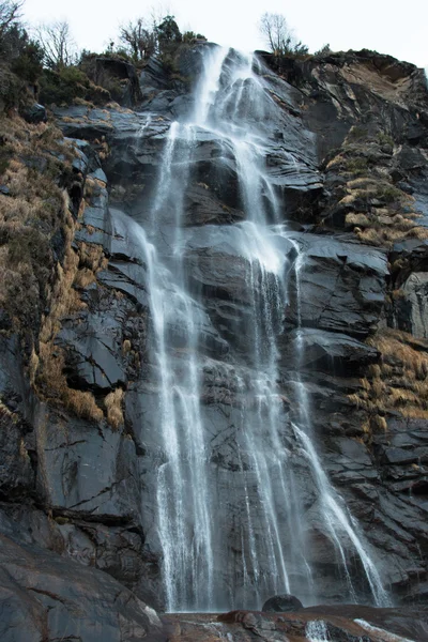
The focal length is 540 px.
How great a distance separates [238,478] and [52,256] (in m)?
7.69

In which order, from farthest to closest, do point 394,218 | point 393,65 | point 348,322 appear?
point 393,65 → point 394,218 → point 348,322

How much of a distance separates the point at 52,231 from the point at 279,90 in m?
27.1

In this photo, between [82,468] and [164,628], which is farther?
[82,468]

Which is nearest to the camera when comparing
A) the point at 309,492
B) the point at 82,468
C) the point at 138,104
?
the point at 82,468

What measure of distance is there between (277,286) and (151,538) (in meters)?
11.0

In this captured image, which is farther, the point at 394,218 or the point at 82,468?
the point at 394,218

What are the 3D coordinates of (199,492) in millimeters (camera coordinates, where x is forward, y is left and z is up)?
(13906, 372, -4422)

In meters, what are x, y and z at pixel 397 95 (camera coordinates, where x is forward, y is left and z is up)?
(36.31, -12.34, 15.14)

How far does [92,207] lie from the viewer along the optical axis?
18172 millimetres

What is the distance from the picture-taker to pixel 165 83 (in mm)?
35031

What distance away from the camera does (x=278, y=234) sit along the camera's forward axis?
23.6m

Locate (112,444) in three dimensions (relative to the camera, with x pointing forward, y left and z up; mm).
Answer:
(12570, 2353, -2876)

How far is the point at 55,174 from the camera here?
16.5 meters

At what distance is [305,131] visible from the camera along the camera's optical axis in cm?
3400

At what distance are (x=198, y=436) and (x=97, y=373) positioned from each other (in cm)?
360

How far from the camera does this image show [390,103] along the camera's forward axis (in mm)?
35219

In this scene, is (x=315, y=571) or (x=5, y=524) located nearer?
(x=5, y=524)

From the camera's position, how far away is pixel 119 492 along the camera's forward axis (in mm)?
11828

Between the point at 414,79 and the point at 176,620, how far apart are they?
3804 centimetres

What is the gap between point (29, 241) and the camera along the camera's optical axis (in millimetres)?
12930

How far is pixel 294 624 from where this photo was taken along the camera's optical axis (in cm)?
961

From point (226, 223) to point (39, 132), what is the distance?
27.1 ft
